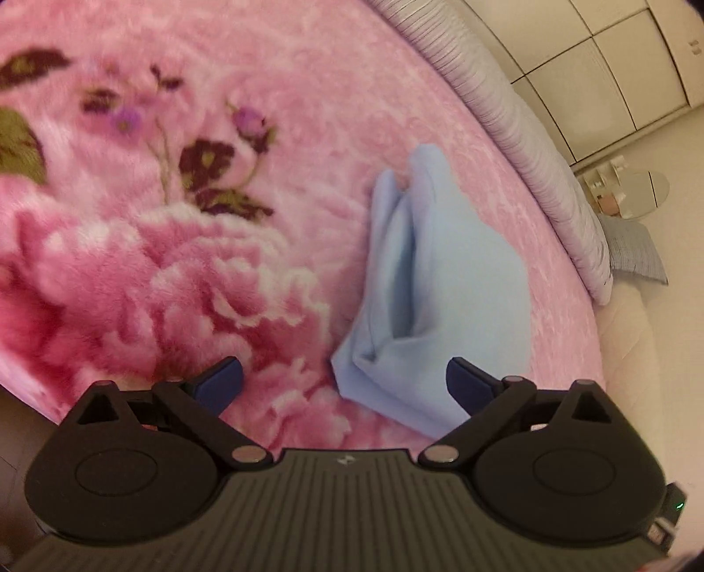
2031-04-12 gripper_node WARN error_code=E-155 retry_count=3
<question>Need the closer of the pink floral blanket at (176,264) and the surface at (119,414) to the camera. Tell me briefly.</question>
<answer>Closer: the surface at (119,414)</answer>
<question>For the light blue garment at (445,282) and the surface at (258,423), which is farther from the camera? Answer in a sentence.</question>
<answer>I'd go with the light blue garment at (445,282).</answer>
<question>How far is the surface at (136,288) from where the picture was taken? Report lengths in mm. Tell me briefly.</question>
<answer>Roughly 116 mm.</answer>
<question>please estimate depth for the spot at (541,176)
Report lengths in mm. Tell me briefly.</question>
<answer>Approximately 826 mm.</answer>
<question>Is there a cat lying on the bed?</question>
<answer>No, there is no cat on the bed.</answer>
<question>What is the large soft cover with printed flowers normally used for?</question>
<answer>Keeping warm in bed</answer>
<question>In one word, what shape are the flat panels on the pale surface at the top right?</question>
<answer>Rectangular</answer>
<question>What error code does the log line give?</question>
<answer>E-155</answer>
